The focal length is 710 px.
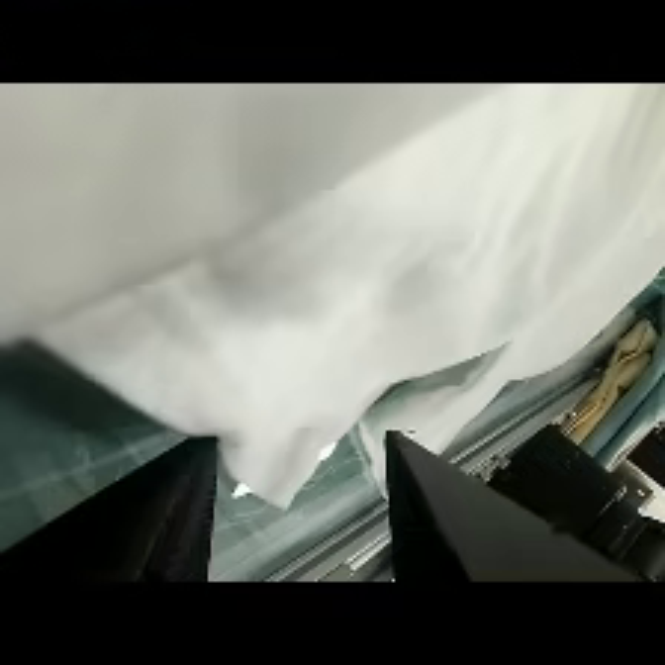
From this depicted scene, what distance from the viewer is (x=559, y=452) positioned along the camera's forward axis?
532 mm

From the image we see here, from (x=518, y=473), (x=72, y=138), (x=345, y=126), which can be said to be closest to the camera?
(x=72, y=138)

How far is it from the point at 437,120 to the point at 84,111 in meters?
0.09

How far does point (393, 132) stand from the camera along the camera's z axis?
15.0 cm

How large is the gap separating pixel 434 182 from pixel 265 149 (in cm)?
6.1

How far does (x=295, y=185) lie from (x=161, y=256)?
3.1 cm

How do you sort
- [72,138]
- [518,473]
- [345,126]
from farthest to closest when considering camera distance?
[518,473], [345,126], [72,138]

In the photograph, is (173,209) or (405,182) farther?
(405,182)

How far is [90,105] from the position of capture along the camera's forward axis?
0.10 m

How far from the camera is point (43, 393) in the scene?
0.13 metres

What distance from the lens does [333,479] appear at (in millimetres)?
291

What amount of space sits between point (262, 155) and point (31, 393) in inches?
2.30

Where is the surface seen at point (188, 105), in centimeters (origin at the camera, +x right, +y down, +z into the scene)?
(-1.9, -3.6, 10.9)

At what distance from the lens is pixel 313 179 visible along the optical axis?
0.14 m

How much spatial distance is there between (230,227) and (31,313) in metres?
0.04

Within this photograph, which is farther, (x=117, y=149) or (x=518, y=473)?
(x=518, y=473)

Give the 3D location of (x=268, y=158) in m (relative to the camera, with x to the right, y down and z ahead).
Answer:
(-0.007, -0.033, 0.129)

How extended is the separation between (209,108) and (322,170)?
0.03 meters

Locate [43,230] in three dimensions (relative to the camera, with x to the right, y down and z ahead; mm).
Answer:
(-40, -17, 106)

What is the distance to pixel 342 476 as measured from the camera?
296 mm

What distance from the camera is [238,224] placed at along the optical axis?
5.31 inches

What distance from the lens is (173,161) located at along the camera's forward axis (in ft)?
0.38

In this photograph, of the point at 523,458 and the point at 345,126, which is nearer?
the point at 345,126
